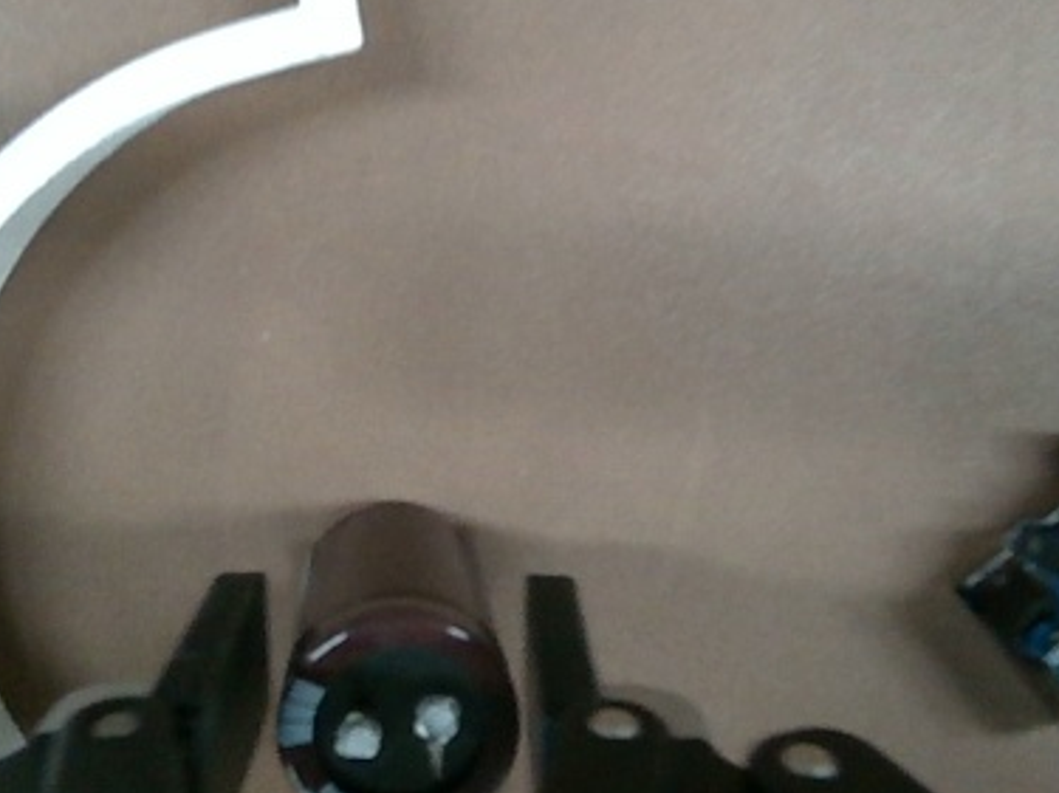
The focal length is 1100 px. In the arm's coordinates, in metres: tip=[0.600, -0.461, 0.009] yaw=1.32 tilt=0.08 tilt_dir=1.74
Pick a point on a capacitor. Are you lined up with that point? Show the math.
Capacitor: at (399, 678)
Going straight down, the gripper lands at: (391, 676)
Error right in the image ≈ 0.001 m
Error up in the image ≈ 0.016 m
Image right, in the arm's axes = (cos(yaw), sin(yaw)) = (cos(1.32), sin(1.32)) = (0.248, 0.969)
Image up, in the arm's axes = (-sin(yaw), cos(yaw)) = (-0.969, 0.248)
Move = error right × image right + error up × image up = 0.001 × (0.248, 0.969) + 0.016 × (-0.969, 0.248) = (-0.015, 0.005) m
Target = tip + move = (0.600, -0.461) + (-0.015, 0.005) = (0.585, -0.456) m
Distance to move = √((-0.015)² + 0.005²) = 0.016 m
Lined up (within 0.02 m)? 0.016 < 0.02, so yes
